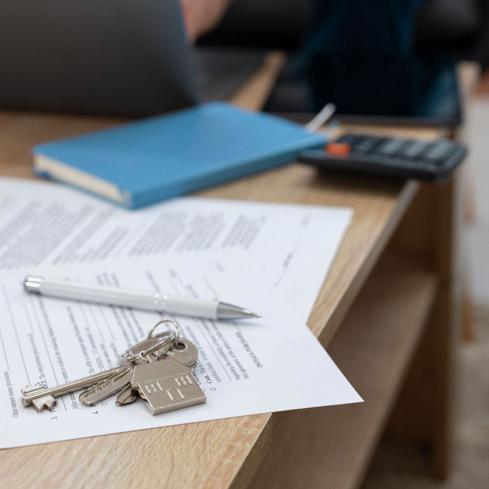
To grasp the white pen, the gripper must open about 0.010 m.
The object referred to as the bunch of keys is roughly 0.091 m long.
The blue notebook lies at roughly 0.985 m from the camera.
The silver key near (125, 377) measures 0.023 m across.
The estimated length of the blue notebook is 0.222 m.
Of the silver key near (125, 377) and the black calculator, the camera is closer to the silver key.
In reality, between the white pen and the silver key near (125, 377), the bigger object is the white pen.
